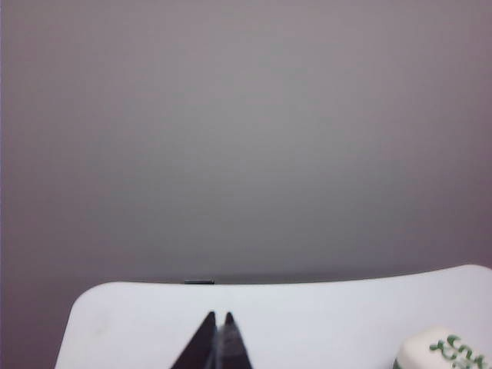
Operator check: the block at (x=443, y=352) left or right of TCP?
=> right
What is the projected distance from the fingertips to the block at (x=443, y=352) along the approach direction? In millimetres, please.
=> roughly 175 millimetres
